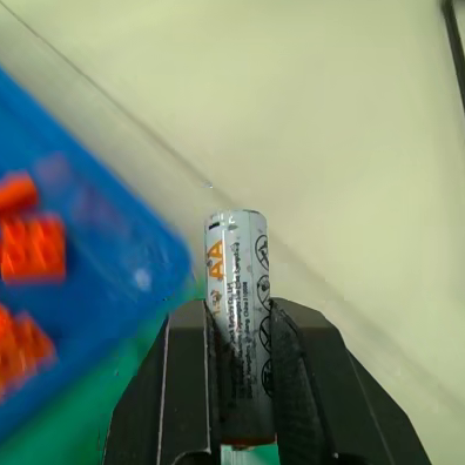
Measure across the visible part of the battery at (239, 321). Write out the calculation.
Real span ~ 4.7 cm
Endpoints: (234, 210), (245, 445)
Span in the image = sqrt((245 - 234)**2 + (445 - 210)**2) = 235 px
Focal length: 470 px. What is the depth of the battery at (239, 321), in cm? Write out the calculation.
Distance from the camera = focal length * real span / span in the image = 470 * 4.7 / 235 = 9.4 cm
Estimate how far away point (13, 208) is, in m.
0.24
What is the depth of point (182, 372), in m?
0.07
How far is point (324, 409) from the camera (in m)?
0.06
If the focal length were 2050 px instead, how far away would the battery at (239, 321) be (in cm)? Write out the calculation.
Distance from the camera = focal length * real span / span in the image = 2050 * 4.7 / 235 = 41.0 cm
